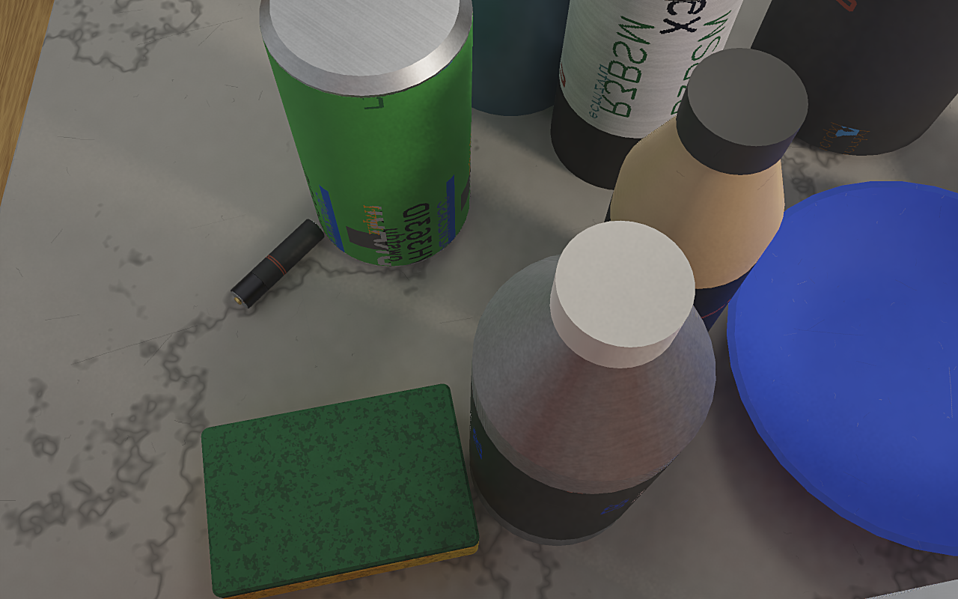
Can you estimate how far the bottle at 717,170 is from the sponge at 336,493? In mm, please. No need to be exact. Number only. 168
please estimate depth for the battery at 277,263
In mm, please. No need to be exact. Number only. 350
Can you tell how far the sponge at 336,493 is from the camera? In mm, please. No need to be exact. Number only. 297
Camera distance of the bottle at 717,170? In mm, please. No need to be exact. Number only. 220
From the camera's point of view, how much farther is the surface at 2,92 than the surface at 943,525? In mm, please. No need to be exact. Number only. 990
